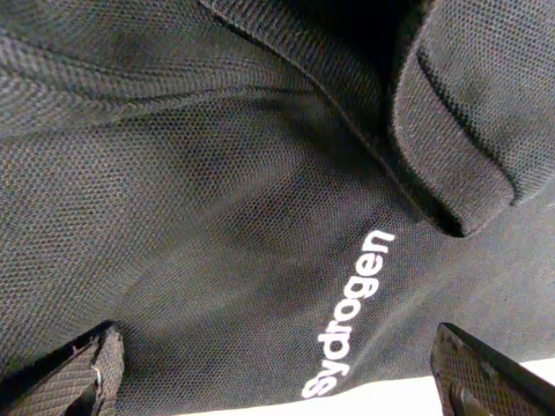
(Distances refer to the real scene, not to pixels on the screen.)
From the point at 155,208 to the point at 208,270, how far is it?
25mm

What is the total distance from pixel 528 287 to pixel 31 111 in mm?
196

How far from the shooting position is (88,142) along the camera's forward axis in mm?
76

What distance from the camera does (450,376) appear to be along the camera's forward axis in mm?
86

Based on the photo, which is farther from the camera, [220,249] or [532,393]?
[220,249]

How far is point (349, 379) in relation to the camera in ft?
0.44

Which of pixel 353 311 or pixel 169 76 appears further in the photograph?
pixel 353 311

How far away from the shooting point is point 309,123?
99 mm

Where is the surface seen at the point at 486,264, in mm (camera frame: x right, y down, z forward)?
(85, 23, 151)

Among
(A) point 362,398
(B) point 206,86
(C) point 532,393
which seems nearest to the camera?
(C) point 532,393

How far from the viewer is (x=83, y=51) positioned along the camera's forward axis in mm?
68

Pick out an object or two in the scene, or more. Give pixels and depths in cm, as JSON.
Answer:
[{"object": "fabric", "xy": [199, 208], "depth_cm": 9.1}]

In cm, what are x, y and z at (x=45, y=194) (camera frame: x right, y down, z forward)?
(-4.6, -0.3, 7.4)

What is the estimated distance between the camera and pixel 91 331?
8.7cm

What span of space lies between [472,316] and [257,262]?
0.352ft

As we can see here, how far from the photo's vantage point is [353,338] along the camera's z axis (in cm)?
12.4

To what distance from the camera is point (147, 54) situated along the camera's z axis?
0.07 metres

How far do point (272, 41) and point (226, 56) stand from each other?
1.1 cm
